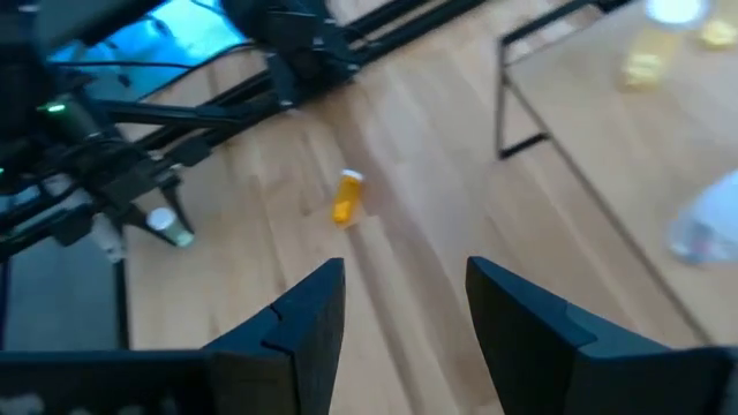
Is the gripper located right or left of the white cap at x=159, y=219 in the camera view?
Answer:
Right.
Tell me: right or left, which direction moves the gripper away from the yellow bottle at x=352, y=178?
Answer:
Right.
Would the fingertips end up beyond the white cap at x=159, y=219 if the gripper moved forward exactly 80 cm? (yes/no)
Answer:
Yes.
